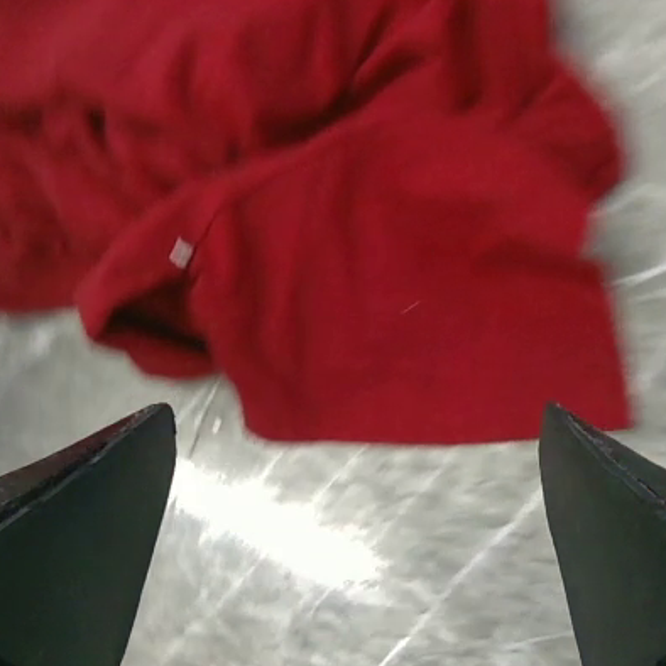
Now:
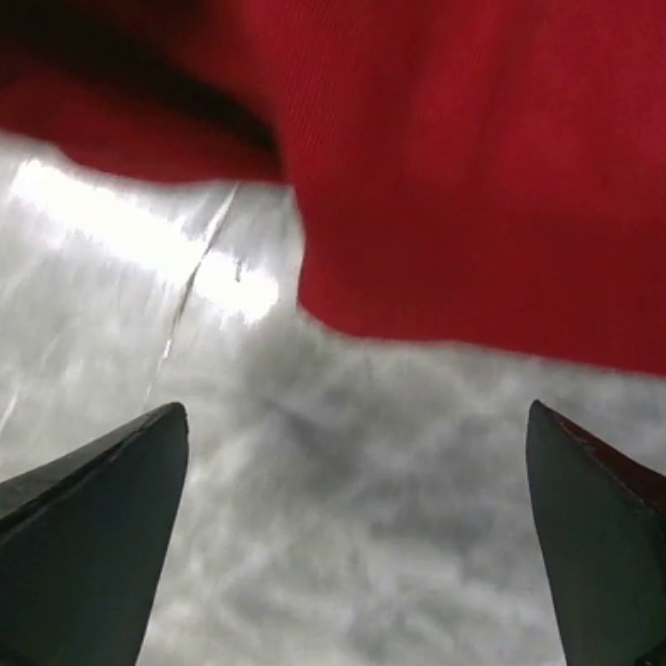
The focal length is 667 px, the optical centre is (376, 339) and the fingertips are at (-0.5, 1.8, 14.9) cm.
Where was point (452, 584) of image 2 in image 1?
[342, 587]
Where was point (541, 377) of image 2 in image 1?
[370, 454]
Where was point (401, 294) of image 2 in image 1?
[287, 414]
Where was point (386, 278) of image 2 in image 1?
[277, 405]
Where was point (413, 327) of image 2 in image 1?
[303, 432]
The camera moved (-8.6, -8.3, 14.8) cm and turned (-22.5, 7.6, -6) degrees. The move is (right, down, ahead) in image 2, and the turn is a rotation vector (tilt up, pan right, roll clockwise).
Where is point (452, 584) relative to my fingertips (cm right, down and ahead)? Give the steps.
Match in image 1: (342, 587)
Lens distortion: small
Corrected for the turn = (342, 587) rotated by (22.5, -7.6, 6) degrees = (245, 307)
Disparity in y = 307 - 584 = -277 px
Pixels from centre = 307 - 339 = -32 px
Depth = (focal length * move down - pixels from centre * move ahead) / disparity = (667 * (-8.3) - (-32) * 14.8) / (-277) = (-5536.1 - (-473.6)) / (-277) = -5062.5 / (-277) = 18.3 cm
Right of the camera = (x - centre x) * depth / focal length = (452 - 376) * 18.3 / 667 = 2.1 cm
Down from the camera = (y - centre y) * depth / focal length = (584 - 339) * 18.3 / 667 = 6.7 cm
Offset = (right, down, depth) - fingertips = (2.1, 6.7, 18.3) - (-0.5, 1.8, 14.9) = (2.6, 4.9, 3.4) cm
Between the fingers? no
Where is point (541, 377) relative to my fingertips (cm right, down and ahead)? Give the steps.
Match in image 1: (370, 454)
Lens distortion: small
Corrected for the turn = (370, 454) rotated by (22.5, -7.6, 6) degrees = (281, 182)
Disparity in x = 281 - 541 = -260 px
Pixels from centre = 281 - 376 = -95 px
Depth = (focal length * move right - pixels from centre * move ahead) / disparity = (667 * (-8.6) - (-95) * 14.8) / (-260) = (-5736.2 - (-1406)) / (-260) = -4330.2 / (-260) = 16.7 cm
Right of the camera = (x - centre x) * depth / focal length = (541 - 376) * 16.7 / 667 = 4.1 cm
Down from the camera = (y - centre y) * depth / focal length = (377 - 339) * 16.7 / 667 = 1.0 cm
Offset = (right, down, depth) - fingertips = (4.1, 1.0, 16.7) - (-0.5, 1.8, 14.9) = (4.6, -0.8, 1.8) cm
Between the fingers? no
